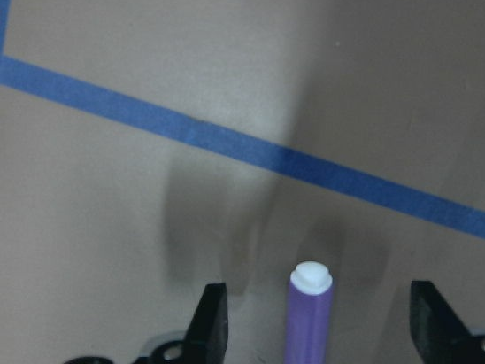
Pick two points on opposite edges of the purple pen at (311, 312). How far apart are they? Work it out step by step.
True span: about 1.6 cm
Endpoints: (287, 311), (329, 314)
Span in the image = sqrt((329 - 287)^2 + (314 - 311)^2) = 42 px
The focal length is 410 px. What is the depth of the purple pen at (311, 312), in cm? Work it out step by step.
Depth = focal length * true span / span in the image = 410 * 1.6 / 42 = 15.6 cm
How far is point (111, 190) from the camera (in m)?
0.149
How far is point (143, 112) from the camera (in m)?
0.141
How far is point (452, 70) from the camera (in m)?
0.137
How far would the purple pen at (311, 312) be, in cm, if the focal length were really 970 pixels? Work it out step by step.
Depth = focal length * true span / span in the image = 970 * 1.6 / 42 = 37.0 cm
